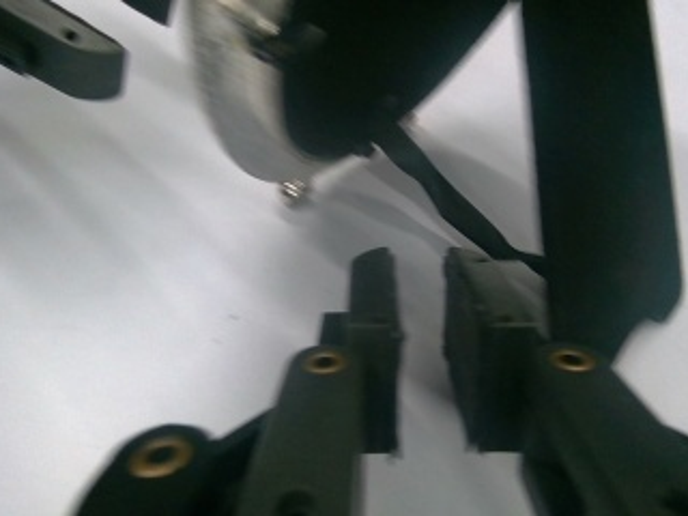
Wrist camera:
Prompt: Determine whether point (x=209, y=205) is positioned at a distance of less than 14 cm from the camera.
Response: Nope

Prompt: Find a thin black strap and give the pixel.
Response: (x=439, y=188)

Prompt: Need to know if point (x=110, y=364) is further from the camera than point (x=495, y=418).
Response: Yep

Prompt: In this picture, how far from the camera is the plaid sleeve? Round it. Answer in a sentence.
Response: No plaid sleeve in view, so I can't say.

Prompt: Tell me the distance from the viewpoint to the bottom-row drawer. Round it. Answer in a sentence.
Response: I can't tell, because I don't see any bottom-row drawer.

